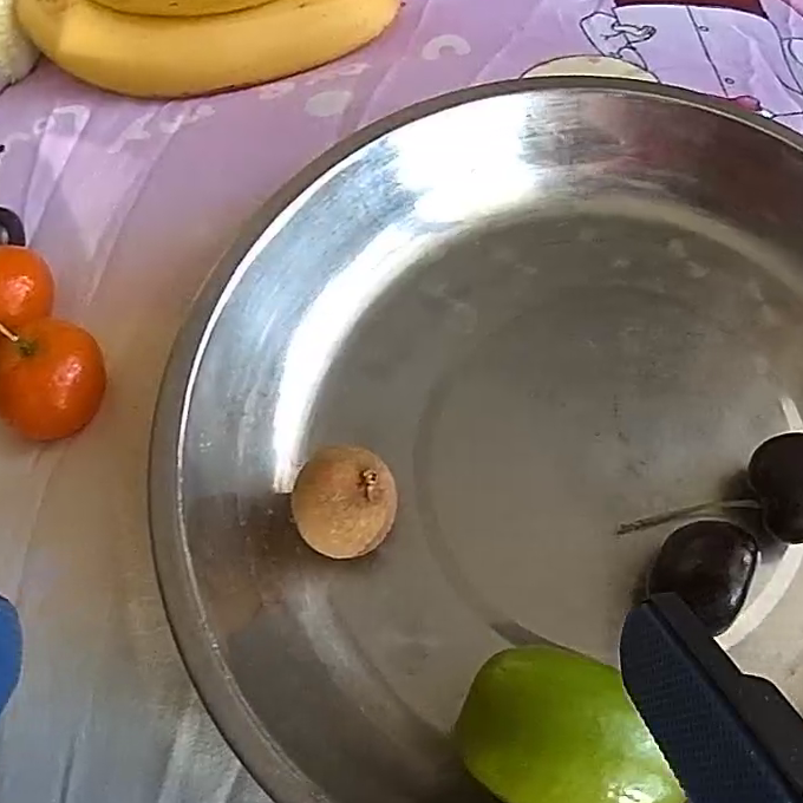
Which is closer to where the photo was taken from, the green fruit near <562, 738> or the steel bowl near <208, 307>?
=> Going with the green fruit.
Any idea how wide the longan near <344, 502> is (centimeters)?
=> It's about 2.6 cm across.
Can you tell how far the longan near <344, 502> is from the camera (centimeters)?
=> Approximately 16.6 cm.
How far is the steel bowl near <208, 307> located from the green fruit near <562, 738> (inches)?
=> 5.3 in or so.
